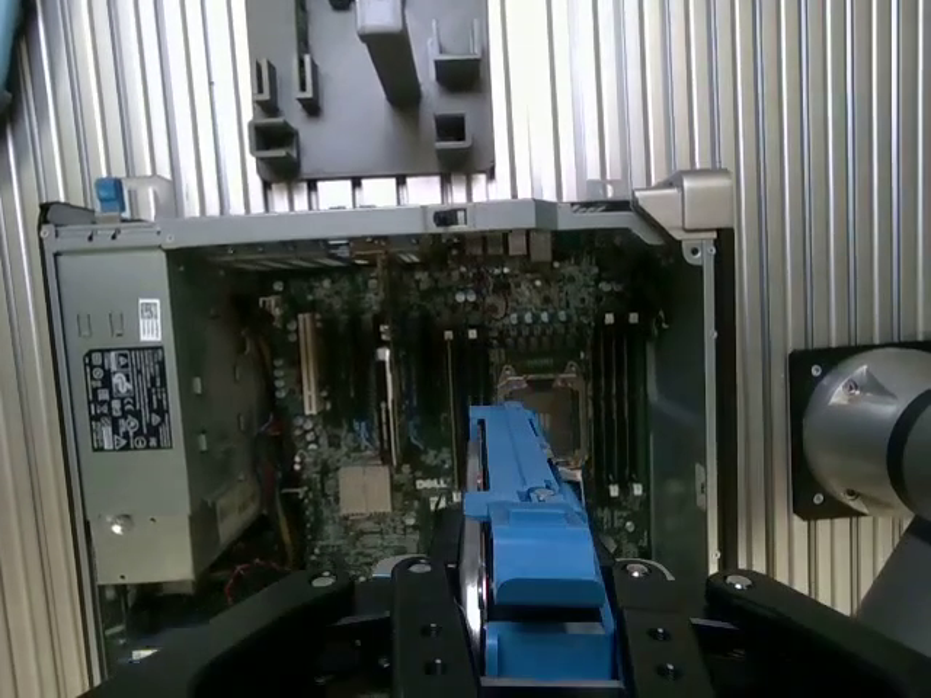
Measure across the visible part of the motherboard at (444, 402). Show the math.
Physical size ~ 32.2 cm
Opposite edges: (274, 414), (645, 389)
Size in the image = sqrt((645 - 274)**2 + (414 - 389)**2) = 372 px
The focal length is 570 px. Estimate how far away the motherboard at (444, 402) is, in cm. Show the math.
Distance = focal length * physical size / size in the image = 570 * 32.2 / 372 = 49.3 cm
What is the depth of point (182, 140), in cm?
49.7
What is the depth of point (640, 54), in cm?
49.4
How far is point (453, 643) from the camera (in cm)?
8.0
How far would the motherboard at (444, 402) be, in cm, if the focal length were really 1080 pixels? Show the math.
Distance = focal length * physical size / size in the image = 1080 * 32.2 / 372 = 93.5 cm
